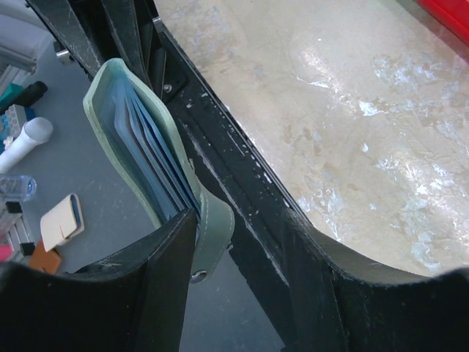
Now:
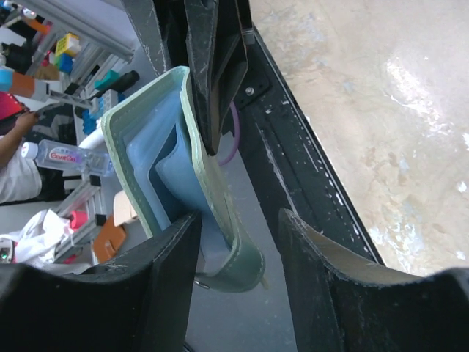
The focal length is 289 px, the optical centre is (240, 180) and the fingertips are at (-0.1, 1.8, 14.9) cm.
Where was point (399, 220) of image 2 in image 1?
[321, 186]
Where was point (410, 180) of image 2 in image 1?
[324, 149]
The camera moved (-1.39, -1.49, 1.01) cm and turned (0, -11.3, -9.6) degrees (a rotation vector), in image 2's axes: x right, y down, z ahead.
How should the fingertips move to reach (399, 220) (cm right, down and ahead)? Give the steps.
Match in image 1: (321, 186)
Lens distortion: small, but there's too little parallax to triangulate reliably
Depth by eye ≈ 32.8 cm
Right of the camera ≈ 18.3 cm
Down from the camera ≈ 4.6 cm
From the fingertips = (right, down, depth) − fingertips = (18.3, 4.6, 32.8) − (-0.1, 1.8, 14.9) = (18.4, 2.8, 17.9) cm
Between the fingers? no
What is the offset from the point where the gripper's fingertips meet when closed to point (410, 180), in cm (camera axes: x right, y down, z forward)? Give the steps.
Match in image 1: (324, 149)
Lens distortion: small, but there's too little parallax to triangulate reliably
Depth by eye ≈ 32.7 cm
Right of the camera ≈ 19.5 cm
Down from the camera ≈ -0.1 cm
From the fingertips = (right, down, depth) − fingertips = (19.5, -0.1, 32.7) − (-0.1, 1.8, 14.9) = (19.6, -1.9, 17.8) cm
Between the fingers? no
